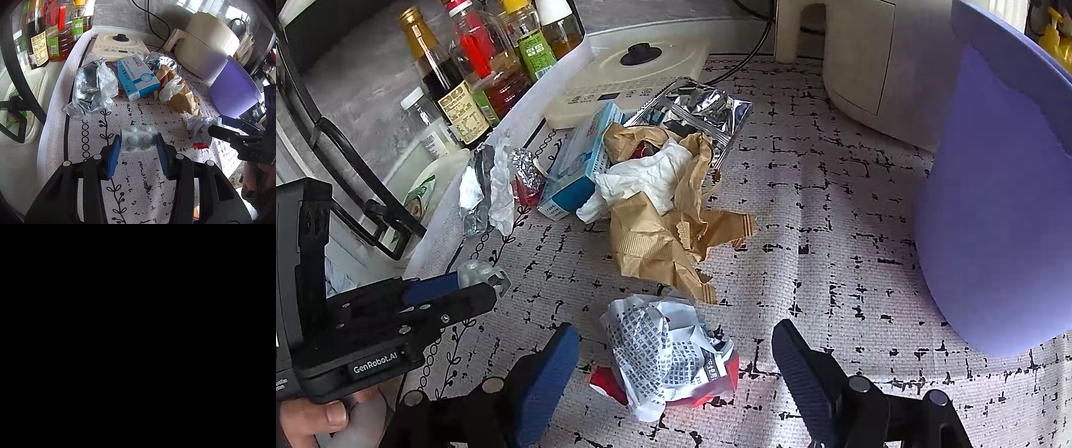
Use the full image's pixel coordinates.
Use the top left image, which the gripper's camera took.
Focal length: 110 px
- what depth is the cream air fryer at (207, 45) at
(in mm)
= 247
- Taking depth into account, what's the distance between the blue medicine box at (138, 76) and the flat cream cooker at (119, 46), in mm?
= 158
- Length of the straight line joining the silver pill blister pack at (139, 138) and the cream air fryer at (207, 45), in mm?
= 365
- The patterned cloth at (143, 176) is how far from the camera, in mm?
= 131
- Give me the direct distance from the patterned cloth at (143, 176) to the surface at (174, 54). (in mm)
= 463
- How far off is the silver pill blister pack at (139, 138) from whoever took this picture, in mm?
= 117
- The surface at (148, 201) to the surface at (94, 53), how far, in mm?
= 312
- Can you tell how far the blue medicine box at (138, 76) is from the camera, in mm?
= 194
